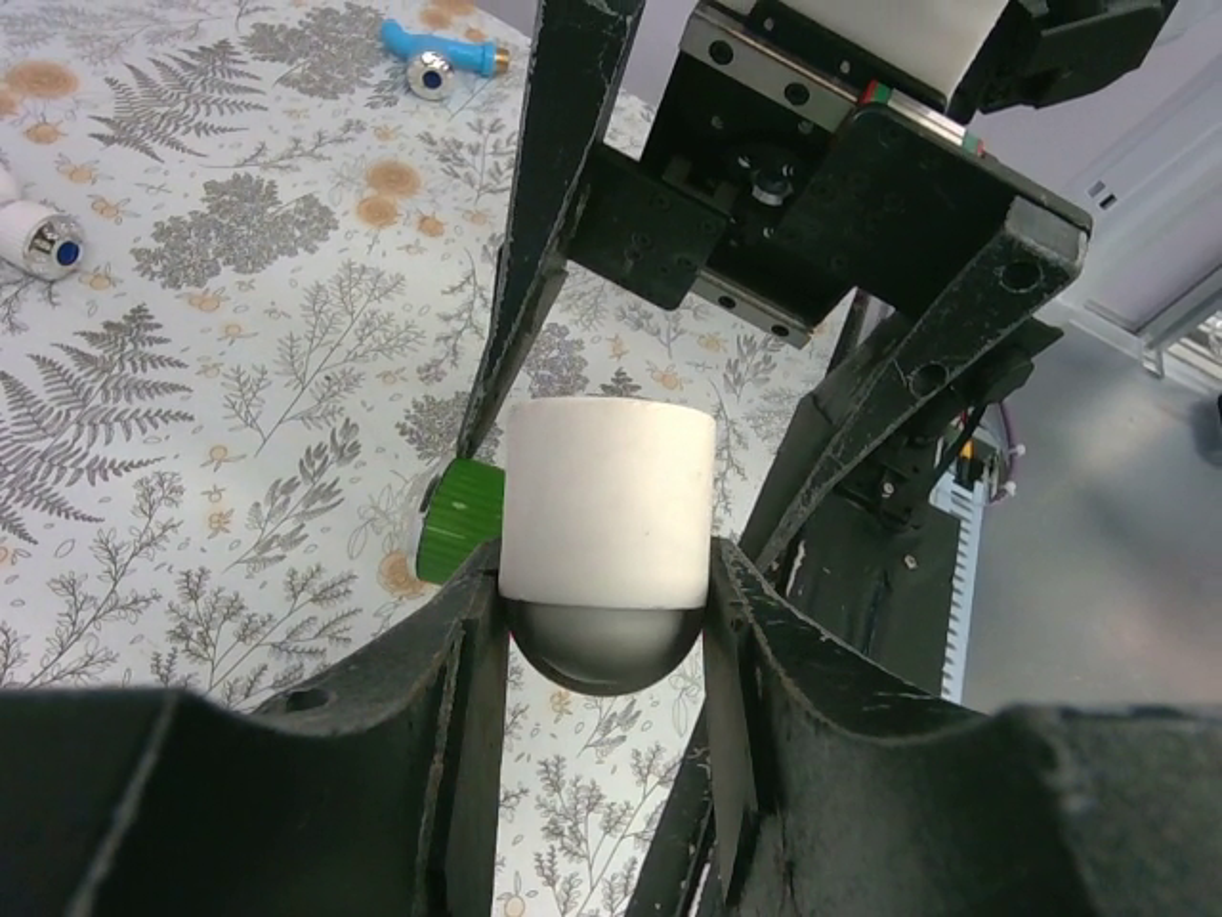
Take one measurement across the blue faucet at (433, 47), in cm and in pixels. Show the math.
True span ~ 10.6 cm
Endpoints: (383, 36), (506, 63)
Apparent span = sqrt((506 - 383)**2 + (63 - 36)**2) = 126 px
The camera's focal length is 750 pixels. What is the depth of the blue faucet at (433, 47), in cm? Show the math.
Depth = focal length * true span / apparent span = 750 * 10.6 / 126 = 63.1 cm
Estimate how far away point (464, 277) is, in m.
0.532
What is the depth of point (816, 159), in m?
0.193
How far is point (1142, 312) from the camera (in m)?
0.753
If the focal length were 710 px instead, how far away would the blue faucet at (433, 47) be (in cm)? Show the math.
Depth = focal length * true span / apparent span = 710 * 10.6 / 126 = 59.7 cm
